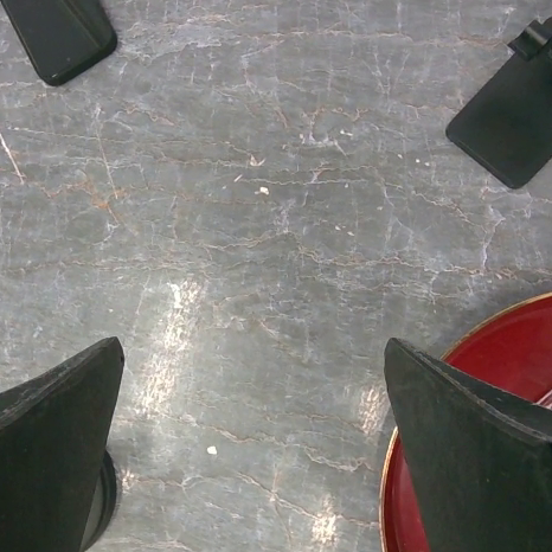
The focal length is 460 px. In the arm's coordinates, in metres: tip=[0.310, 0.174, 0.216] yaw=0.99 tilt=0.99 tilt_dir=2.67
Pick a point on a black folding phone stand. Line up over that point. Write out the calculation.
Black folding phone stand: pixel (545, 89)
Spot straight below the gripper: (299, 344)
Gap right in the image ≈ 0.180 m
Gap up in the image ≈ 0.180 m
Image right, in the arm's axes = (cos(yaw), sin(yaw)) = (cos(0.99), sin(0.99)) = (0.549, 0.836)
Image up, in the arm's axes = (-sin(yaw), cos(yaw)) = (-0.836, 0.549)
Move = gap right × image right + gap up × image up = 0.180 × (0.549, 0.836) + 0.180 × (-0.836, 0.549) = (-0.052, 0.249) m
Target = tip + move = (0.310, 0.174) + (-0.052, 0.249) = (0.258, 0.423) m
Length of the move = √((-0.052)² + 0.249²) = 0.254 m
Lined up to begin with (within 0.02 m)? 0.254 ≥ 0.02, so no
